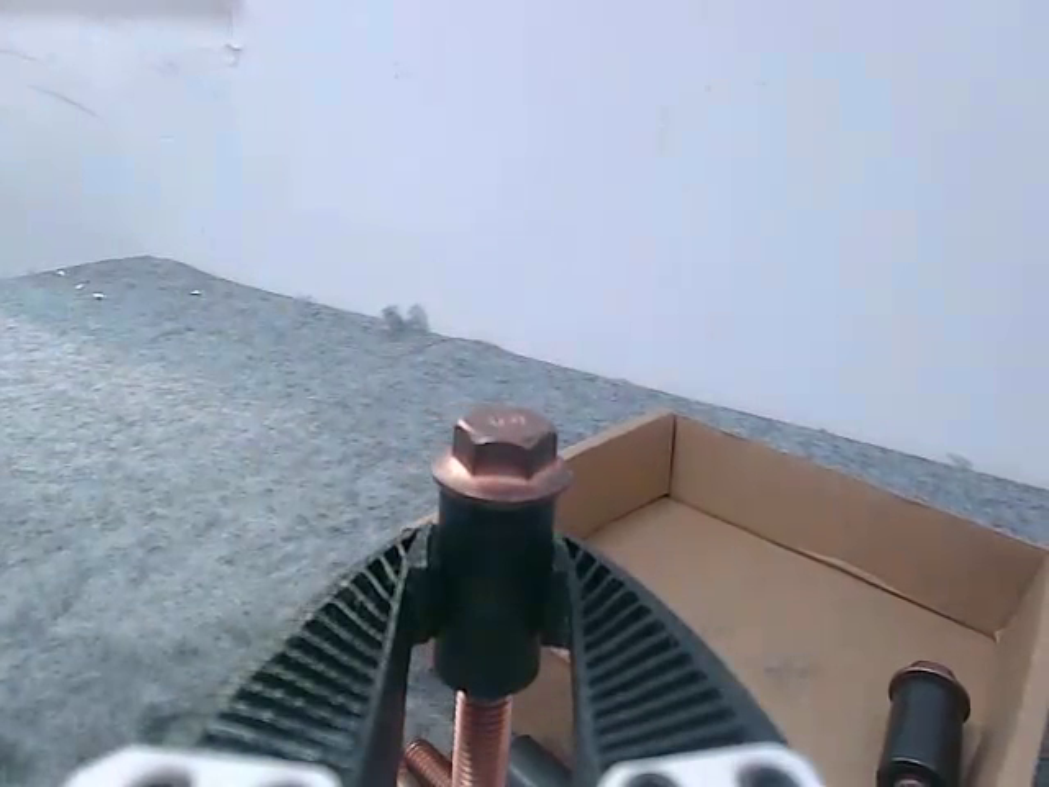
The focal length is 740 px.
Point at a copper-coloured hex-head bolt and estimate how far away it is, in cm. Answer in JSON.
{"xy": [500, 453], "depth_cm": 10.7}
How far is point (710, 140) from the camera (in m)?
0.408
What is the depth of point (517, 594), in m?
0.114
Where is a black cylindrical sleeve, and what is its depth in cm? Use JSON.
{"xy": [489, 599], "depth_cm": 11.3}
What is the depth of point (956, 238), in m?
0.363
